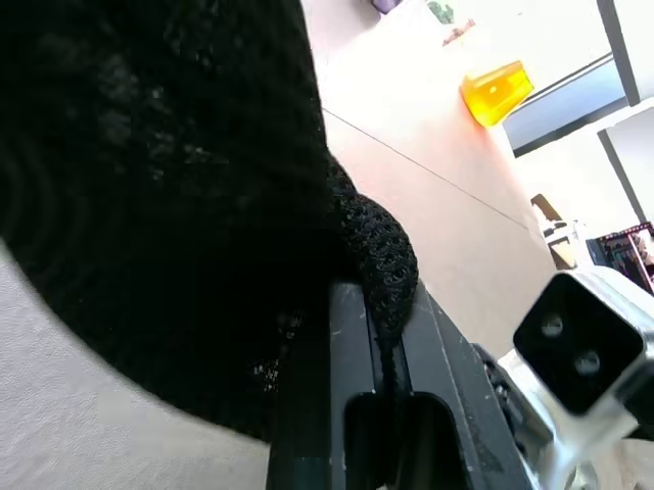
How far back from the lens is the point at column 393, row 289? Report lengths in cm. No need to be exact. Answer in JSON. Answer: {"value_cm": 7}
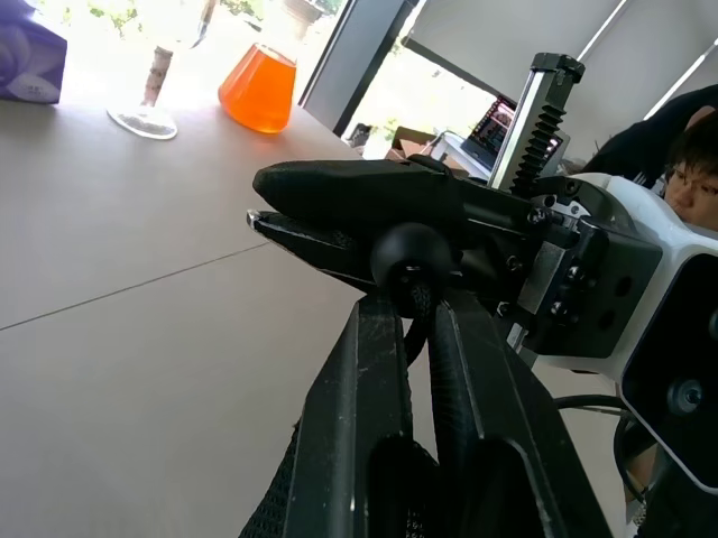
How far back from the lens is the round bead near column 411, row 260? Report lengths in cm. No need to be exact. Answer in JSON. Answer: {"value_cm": 9}
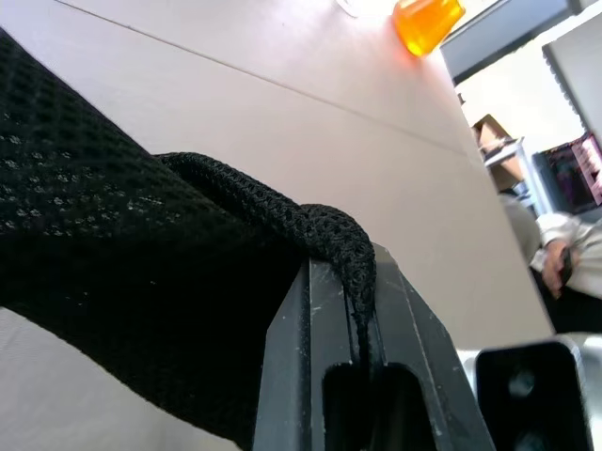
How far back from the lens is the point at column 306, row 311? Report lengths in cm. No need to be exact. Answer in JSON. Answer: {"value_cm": 7}
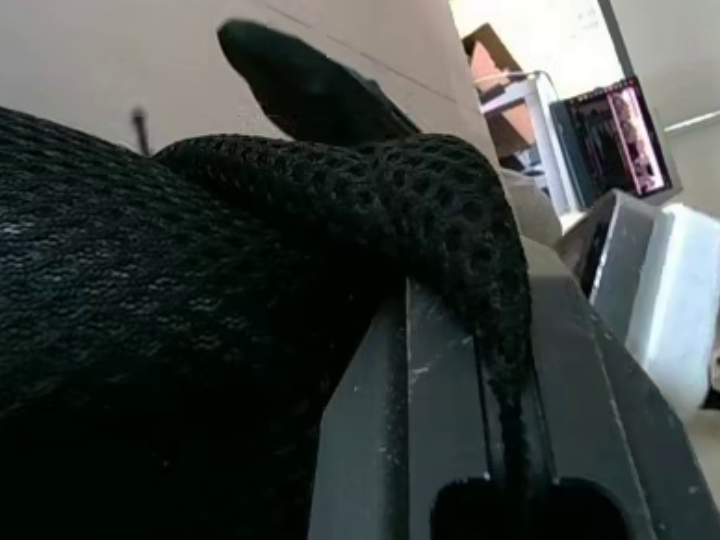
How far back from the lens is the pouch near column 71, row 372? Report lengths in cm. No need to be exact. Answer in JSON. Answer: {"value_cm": 7}
